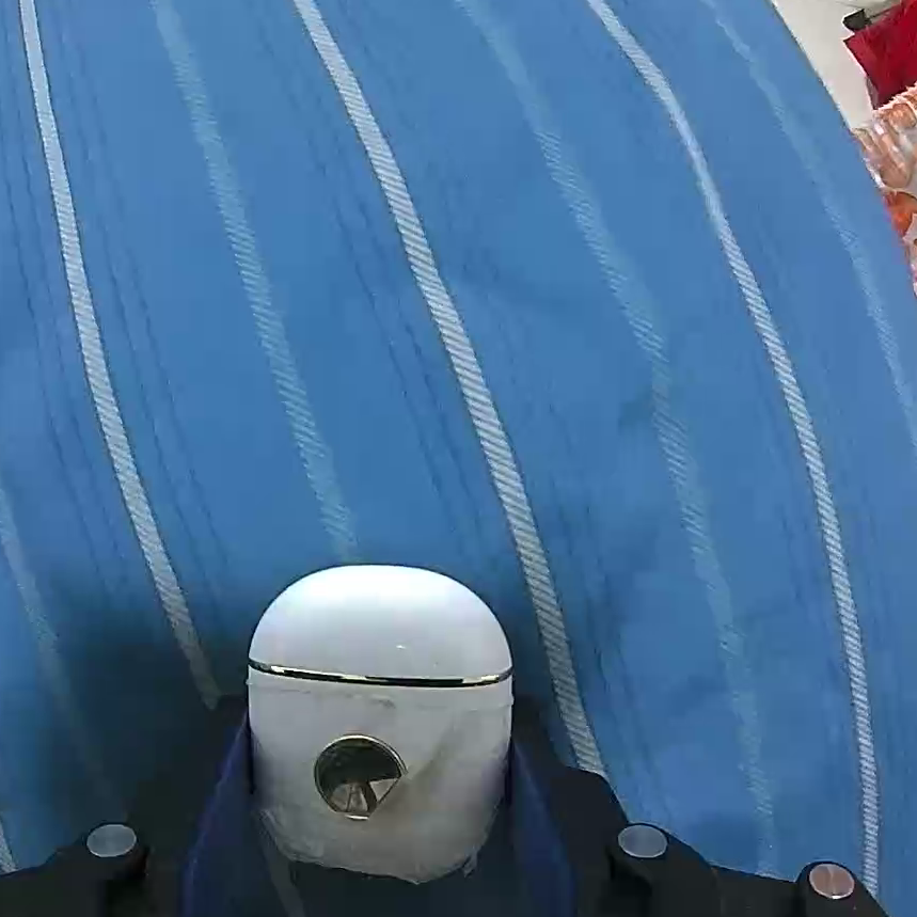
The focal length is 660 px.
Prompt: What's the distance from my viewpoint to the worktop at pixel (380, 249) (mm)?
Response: 115 mm, roughly.

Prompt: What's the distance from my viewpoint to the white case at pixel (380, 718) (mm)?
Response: 96 mm, roughly.

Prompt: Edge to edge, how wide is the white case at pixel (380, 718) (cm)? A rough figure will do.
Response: Somewhere near 4 cm.

